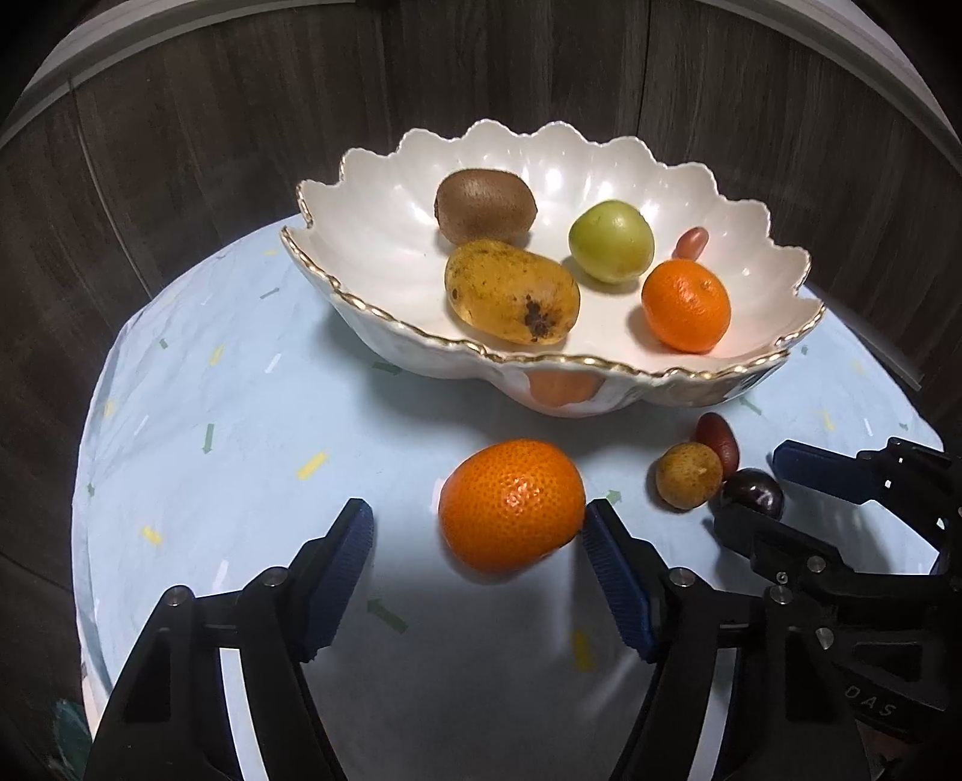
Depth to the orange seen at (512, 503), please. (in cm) 9.3 cm
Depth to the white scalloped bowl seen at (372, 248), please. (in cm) 19.4 cm
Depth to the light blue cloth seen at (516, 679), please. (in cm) 9.4 cm
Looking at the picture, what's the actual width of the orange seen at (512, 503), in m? 0.043 m
